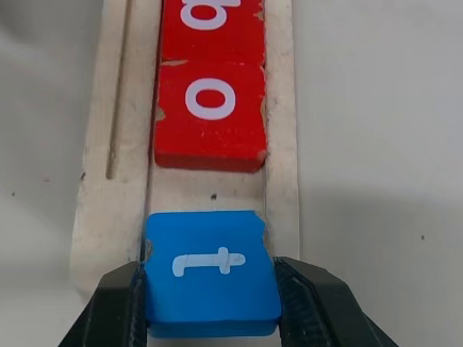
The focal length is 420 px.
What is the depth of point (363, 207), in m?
0.127
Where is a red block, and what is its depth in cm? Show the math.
Location: (213, 20)
Opposite edges: (163, 19), (263, 24)
Apparent size = sqrt((263 - 163)**2 + (24 - 19)**2) = 100 px
Physical size ~ 3.2 cm
Distance = focal length * physical size / apparent size = 420 * 3.2 / 100 = 13.4 cm
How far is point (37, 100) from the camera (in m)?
0.141
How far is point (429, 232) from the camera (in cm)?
12.7
